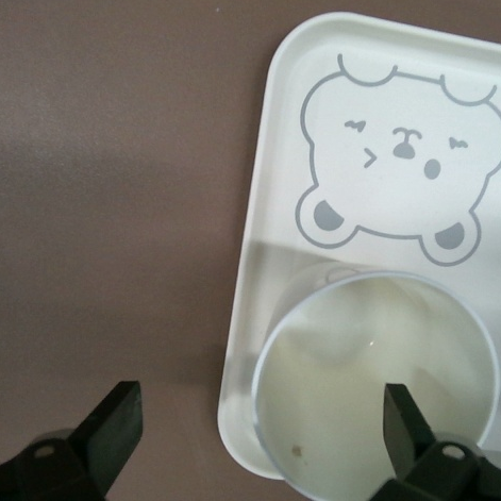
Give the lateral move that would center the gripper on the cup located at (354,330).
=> Roughly 1.7in right for the cup located at (354,330).
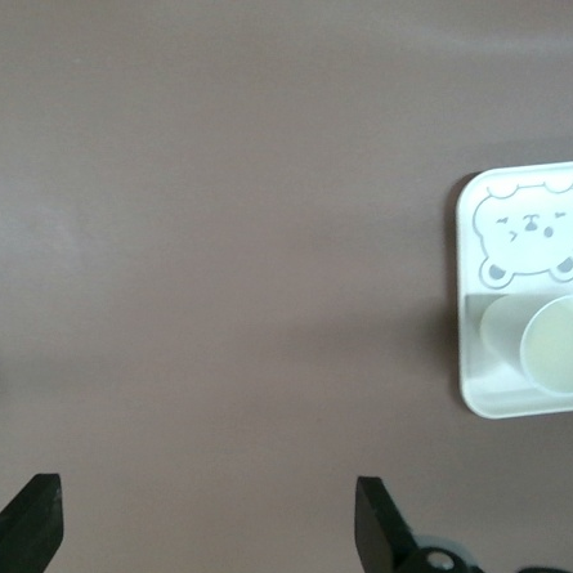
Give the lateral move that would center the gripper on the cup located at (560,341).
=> Roughly 9.9in right for the cup located at (560,341).
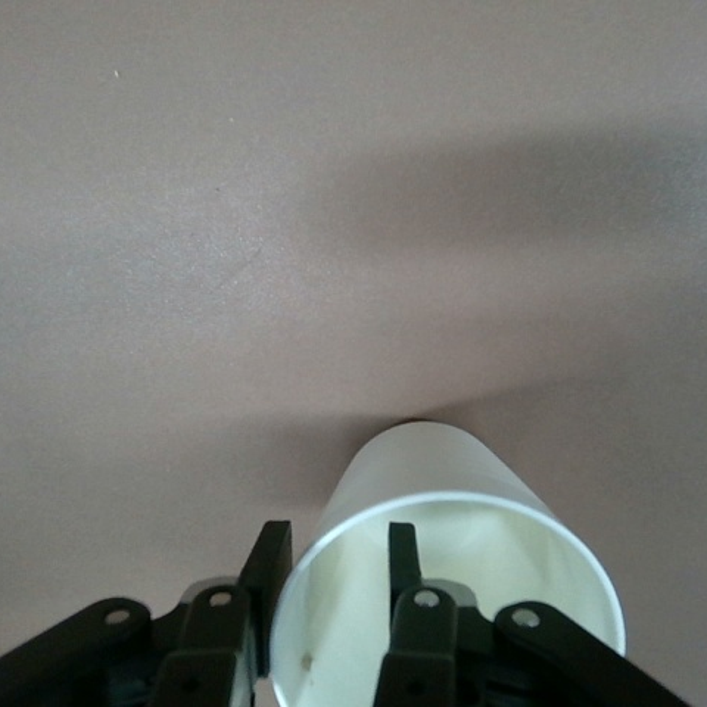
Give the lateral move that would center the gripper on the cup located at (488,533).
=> Roughly 2.0in right for the cup located at (488,533).
